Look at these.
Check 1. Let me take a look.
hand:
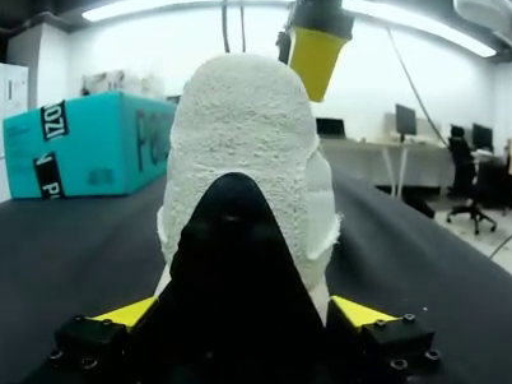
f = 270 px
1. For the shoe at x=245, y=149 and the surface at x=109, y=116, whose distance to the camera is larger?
surface at x=109, y=116
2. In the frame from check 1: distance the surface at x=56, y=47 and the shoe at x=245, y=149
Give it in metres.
4.1
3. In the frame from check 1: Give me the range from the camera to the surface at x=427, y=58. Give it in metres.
2.9
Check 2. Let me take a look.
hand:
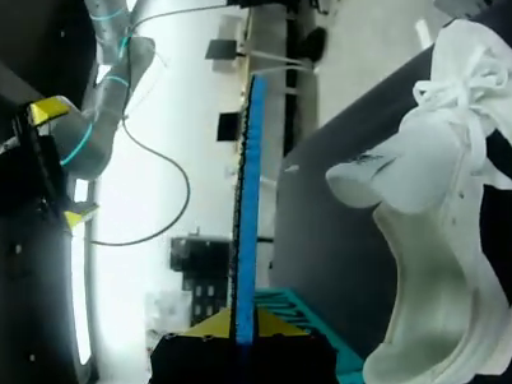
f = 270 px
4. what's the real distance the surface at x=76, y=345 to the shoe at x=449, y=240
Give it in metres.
3.5
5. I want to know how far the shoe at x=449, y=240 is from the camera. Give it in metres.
0.1
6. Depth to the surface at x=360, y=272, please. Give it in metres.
0.4
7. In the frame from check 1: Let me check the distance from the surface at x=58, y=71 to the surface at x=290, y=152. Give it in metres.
4.1
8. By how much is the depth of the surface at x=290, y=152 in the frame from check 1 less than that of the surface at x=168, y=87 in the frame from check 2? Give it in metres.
3.0
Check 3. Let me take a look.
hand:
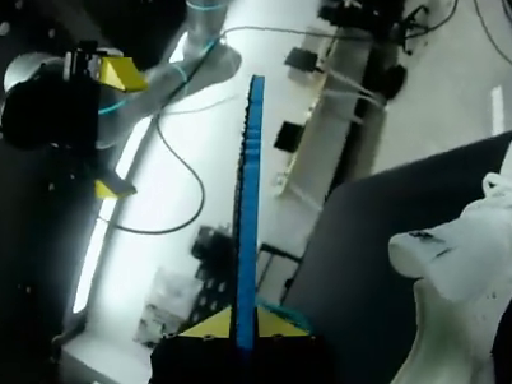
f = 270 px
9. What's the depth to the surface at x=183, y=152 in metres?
3.2
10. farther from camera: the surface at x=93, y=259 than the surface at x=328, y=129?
No
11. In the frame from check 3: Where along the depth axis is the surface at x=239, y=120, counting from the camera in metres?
3.2
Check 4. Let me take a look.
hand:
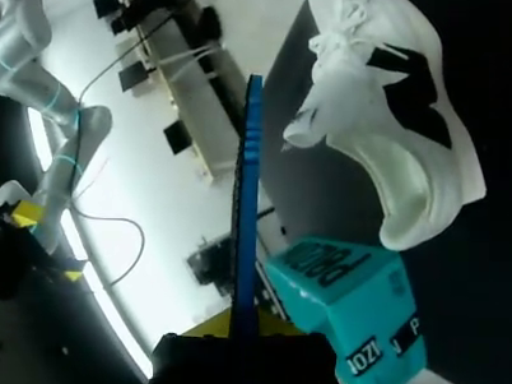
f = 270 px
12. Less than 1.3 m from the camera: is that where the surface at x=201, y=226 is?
No
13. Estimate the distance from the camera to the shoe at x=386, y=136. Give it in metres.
0.2
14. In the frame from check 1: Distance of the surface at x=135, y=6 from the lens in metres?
2.4
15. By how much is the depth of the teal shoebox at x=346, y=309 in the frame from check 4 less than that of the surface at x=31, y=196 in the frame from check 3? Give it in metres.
1.9
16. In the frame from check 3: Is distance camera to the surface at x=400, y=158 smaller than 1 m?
No
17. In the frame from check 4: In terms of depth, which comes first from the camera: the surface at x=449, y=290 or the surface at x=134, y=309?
surface at x=449, y=290
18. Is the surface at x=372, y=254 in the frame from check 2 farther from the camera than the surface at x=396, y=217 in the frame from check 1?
Yes
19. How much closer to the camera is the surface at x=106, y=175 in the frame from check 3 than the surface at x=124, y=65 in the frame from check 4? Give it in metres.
2.9
